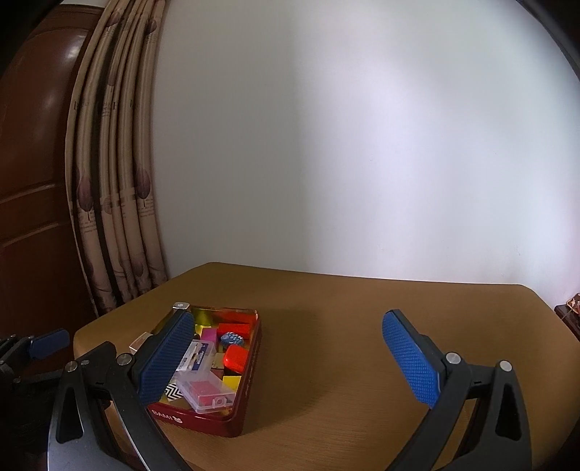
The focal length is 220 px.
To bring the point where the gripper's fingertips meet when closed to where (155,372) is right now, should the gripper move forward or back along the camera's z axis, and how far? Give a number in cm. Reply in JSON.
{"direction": "back", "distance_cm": 6.6}

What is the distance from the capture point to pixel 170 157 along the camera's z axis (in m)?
0.745

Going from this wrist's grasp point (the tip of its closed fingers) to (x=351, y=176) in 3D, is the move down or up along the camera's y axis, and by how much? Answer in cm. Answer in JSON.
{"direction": "up", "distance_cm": 22.7}

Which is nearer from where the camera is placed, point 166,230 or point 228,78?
point 228,78

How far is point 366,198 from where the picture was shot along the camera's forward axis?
55.9 cm

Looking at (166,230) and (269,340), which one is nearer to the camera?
(269,340)

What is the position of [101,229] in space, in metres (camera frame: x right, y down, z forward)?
(-0.727, -0.070, 0.632)

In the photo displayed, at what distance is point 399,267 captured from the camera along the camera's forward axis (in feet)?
1.896

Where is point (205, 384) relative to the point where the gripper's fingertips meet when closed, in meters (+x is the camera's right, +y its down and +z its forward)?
(-0.097, 0.123, 0.079)

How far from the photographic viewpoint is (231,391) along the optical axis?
20.4cm

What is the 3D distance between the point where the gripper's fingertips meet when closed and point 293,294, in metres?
0.437

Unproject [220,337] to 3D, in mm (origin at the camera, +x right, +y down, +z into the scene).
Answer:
(-113, 154, 340)

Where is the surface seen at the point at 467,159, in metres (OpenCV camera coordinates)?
(0.478, -0.231, 0.405)

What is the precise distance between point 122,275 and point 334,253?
828 mm

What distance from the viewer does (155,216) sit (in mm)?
862

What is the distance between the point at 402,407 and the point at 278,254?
56.0cm

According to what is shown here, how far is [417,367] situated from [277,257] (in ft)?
2.126

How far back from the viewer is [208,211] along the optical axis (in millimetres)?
749

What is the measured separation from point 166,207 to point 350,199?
726mm

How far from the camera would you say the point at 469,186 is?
0.427m

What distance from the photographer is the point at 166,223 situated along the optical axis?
0.849m

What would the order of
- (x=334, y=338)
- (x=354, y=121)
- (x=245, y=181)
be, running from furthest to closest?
(x=245, y=181)
(x=354, y=121)
(x=334, y=338)

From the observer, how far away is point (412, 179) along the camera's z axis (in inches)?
19.75

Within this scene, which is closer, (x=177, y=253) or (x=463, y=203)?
(x=463, y=203)

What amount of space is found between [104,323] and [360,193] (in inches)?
29.17

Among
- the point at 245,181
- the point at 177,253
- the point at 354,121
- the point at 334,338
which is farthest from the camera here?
the point at 177,253

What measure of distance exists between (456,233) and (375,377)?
0.467 m
